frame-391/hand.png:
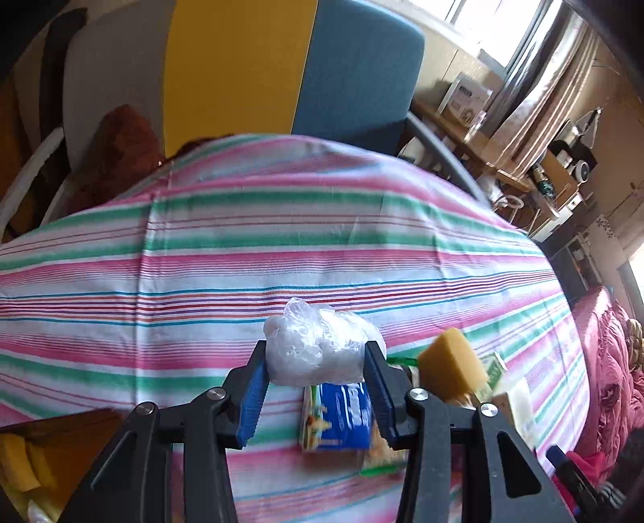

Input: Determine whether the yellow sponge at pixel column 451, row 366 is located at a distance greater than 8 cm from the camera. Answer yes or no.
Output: Yes.
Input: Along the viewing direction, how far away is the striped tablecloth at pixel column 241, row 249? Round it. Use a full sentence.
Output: The distance between the lens and the striped tablecloth at pixel column 241, row 249 is 23 cm.
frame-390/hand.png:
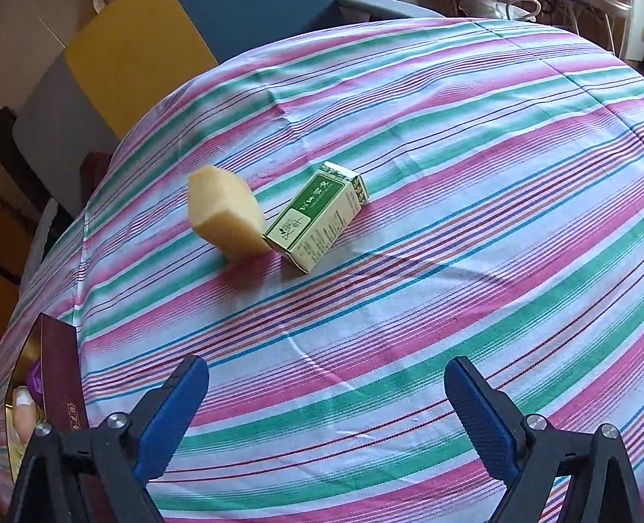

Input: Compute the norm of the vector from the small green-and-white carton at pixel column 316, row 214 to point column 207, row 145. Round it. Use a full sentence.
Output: A straight line from the small green-and-white carton at pixel column 316, row 214 to point column 207, row 145 would be 21 cm long.
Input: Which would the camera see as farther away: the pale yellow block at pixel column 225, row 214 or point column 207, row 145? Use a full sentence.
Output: Of the pale yellow block at pixel column 225, row 214 and point column 207, row 145, the one farther from the camera is point column 207, row 145.
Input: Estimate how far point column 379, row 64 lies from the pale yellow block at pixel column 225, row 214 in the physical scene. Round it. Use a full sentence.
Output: The distance from the pale yellow block at pixel column 225, row 214 to point column 379, row 64 is 27 cm.
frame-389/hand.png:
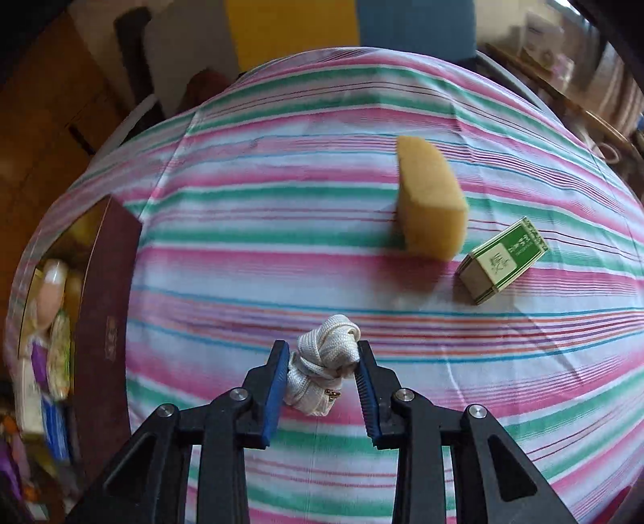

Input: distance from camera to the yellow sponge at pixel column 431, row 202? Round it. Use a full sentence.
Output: The yellow sponge at pixel column 431, row 202 is at a depth of 11 cm.
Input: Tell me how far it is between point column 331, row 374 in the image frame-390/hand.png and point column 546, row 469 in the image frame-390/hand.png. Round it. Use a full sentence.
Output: Point column 546, row 469 in the image frame-390/hand.png lies at a distance from point column 331, row 374 in the image frame-390/hand.png of about 13 cm.
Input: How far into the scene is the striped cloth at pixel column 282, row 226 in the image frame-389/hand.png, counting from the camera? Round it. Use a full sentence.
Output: The striped cloth at pixel column 282, row 226 in the image frame-389/hand.png lies at roughly 18 cm from the camera.
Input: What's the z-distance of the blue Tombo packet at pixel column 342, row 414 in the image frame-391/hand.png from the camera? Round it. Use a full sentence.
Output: The blue Tombo packet at pixel column 342, row 414 in the image frame-391/hand.png lies at roughly 16 cm from the camera.
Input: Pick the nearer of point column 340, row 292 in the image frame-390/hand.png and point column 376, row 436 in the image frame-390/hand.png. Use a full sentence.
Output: Measured from the camera, the closer of point column 340, row 292 in the image frame-390/hand.png and point column 376, row 436 in the image frame-390/hand.png is point column 376, row 436 in the image frame-390/hand.png.
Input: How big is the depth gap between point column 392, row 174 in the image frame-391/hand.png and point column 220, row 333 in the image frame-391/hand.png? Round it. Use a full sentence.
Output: From the viewpoint, point column 392, row 174 in the image frame-391/hand.png is farther than point column 220, row 333 in the image frame-391/hand.png by approximately 9 cm.
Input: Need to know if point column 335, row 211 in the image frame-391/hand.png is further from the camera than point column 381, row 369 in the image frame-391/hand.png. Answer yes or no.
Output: Yes.
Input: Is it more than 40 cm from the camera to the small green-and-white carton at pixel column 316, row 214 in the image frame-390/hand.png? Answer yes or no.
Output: No.
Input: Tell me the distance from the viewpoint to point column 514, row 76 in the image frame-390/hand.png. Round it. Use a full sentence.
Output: The distance from the camera to point column 514, row 76 in the image frame-390/hand.png comes out to 23 cm.
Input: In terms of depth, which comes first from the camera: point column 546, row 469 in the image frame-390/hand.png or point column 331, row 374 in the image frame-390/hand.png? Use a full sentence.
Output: Of point column 546, row 469 in the image frame-390/hand.png and point column 331, row 374 in the image frame-390/hand.png, the one in front from the camera's view is point column 546, row 469 in the image frame-390/hand.png.
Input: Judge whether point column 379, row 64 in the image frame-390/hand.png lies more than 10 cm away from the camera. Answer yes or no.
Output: Yes.
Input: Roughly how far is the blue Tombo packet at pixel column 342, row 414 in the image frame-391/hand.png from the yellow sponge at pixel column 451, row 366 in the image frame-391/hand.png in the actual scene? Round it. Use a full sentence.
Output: The direct distance between the blue Tombo packet at pixel column 342, row 414 in the image frame-391/hand.png and the yellow sponge at pixel column 451, row 366 in the image frame-391/hand.png works out to 10 cm.
